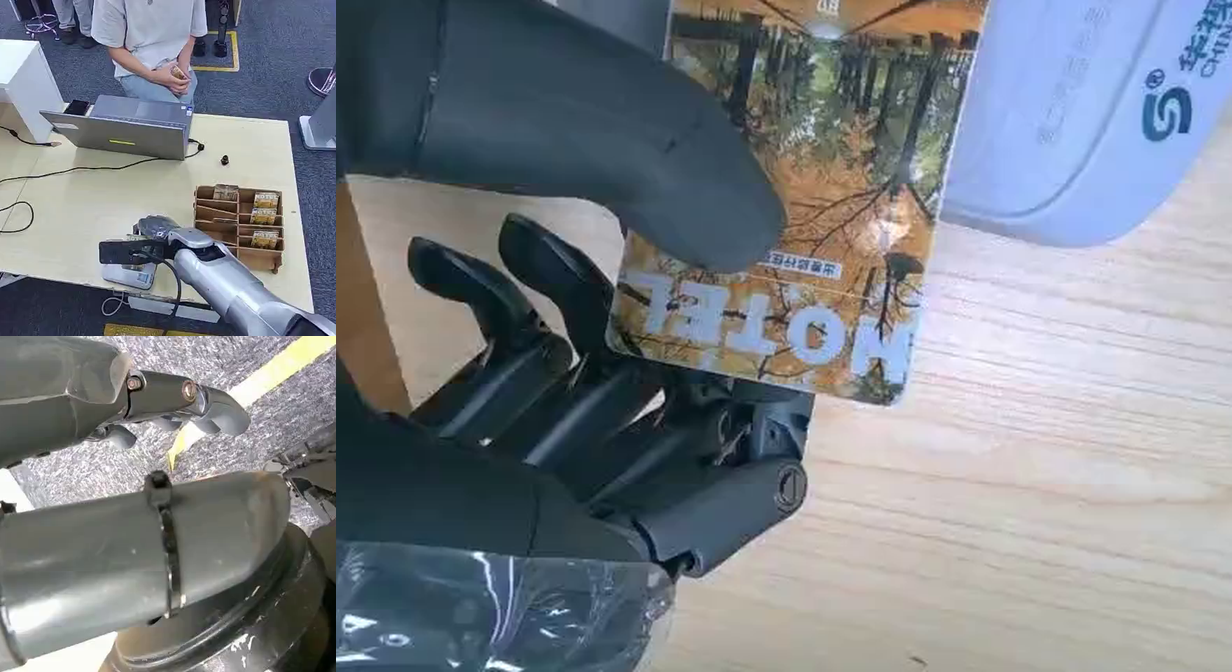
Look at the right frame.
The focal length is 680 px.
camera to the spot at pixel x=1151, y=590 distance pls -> 22.1 centimeters
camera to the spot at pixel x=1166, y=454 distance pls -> 19.1 centimeters
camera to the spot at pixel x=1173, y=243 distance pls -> 15.9 centimeters
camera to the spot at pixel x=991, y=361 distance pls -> 18.5 centimeters
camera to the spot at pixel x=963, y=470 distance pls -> 20.8 centimeters
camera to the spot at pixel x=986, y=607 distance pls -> 23.9 centimeters
